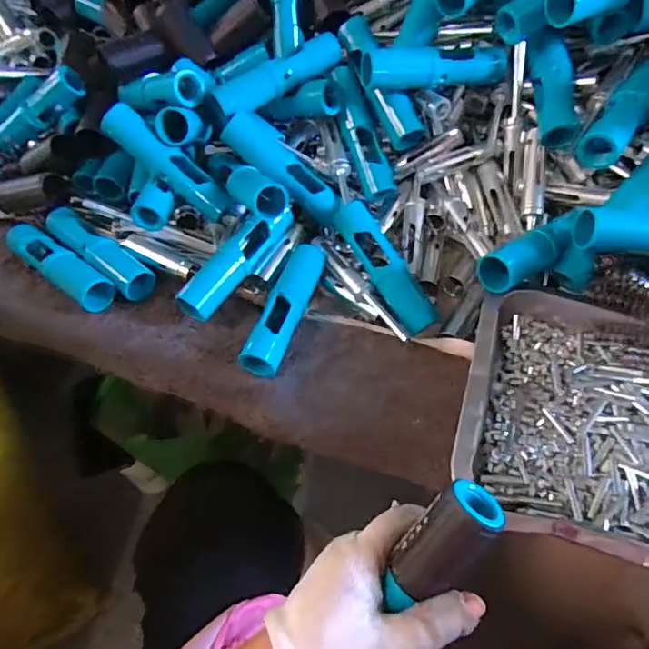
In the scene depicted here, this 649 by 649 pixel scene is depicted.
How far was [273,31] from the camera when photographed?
0.473 meters

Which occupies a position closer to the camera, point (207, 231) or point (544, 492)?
point (544, 492)

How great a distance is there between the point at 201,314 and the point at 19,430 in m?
0.371

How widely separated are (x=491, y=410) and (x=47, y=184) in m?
0.423

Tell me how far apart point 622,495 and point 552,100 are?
30.0cm

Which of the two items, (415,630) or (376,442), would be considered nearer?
(415,630)

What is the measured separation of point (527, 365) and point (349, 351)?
13.3cm

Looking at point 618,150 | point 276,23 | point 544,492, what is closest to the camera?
point 544,492

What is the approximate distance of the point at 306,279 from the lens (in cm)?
41.8

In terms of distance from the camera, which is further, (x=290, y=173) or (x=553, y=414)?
(x=290, y=173)

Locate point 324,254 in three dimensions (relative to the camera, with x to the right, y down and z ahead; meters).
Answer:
(0.000, -0.059, 0.436)

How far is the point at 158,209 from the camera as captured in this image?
0.431 meters

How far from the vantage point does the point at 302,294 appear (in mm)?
410

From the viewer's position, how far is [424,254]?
0.465 metres

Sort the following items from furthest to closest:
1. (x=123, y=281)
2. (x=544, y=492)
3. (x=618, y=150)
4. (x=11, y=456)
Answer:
(x=11, y=456) > (x=123, y=281) > (x=618, y=150) > (x=544, y=492)

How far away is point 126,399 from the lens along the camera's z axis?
2.475 feet

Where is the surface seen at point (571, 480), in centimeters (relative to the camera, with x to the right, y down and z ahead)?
(16.0, 10.1, 33.0)

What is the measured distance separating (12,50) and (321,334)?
0.566 m

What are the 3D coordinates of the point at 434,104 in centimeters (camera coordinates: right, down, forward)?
(9.2, -18.2, 42.4)

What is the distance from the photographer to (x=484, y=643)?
0.814 m

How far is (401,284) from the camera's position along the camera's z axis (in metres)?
0.409

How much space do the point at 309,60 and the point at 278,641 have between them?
437mm

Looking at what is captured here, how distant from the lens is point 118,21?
0.582 meters
